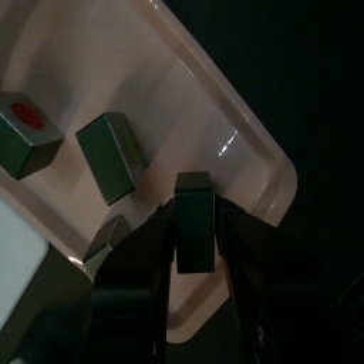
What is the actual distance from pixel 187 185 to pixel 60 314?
154 mm

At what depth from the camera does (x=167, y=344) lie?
0.641 feet

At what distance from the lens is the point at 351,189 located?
0.563 feet

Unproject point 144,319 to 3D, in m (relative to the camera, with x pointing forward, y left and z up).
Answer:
(0.070, 0.012, -0.033)

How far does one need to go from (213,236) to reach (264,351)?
4.4cm

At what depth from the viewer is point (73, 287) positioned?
0.598ft

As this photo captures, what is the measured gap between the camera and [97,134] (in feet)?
0.40

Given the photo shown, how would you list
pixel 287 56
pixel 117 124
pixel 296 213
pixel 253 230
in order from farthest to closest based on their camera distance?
pixel 296 213 → pixel 287 56 → pixel 117 124 → pixel 253 230

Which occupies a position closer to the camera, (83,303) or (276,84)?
(276,84)

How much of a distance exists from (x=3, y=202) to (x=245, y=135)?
183mm

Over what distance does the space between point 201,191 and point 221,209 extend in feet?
0.05

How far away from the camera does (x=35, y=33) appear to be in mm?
145

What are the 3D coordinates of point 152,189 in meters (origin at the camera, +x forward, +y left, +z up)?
(0.167, 0.023, -0.004)

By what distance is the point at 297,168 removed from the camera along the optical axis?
6.59 inches

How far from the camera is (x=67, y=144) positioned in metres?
0.16

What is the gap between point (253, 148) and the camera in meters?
0.16

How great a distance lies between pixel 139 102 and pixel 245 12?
84 millimetres

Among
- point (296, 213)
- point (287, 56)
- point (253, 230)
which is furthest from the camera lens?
point (296, 213)

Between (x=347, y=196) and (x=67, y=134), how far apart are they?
0.21 metres

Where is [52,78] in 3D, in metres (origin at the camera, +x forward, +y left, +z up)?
(0.151, 0.090, 0.053)

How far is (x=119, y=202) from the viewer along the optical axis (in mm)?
168

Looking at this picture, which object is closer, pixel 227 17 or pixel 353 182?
pixel 227 17

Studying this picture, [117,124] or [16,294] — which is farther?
[16,294]
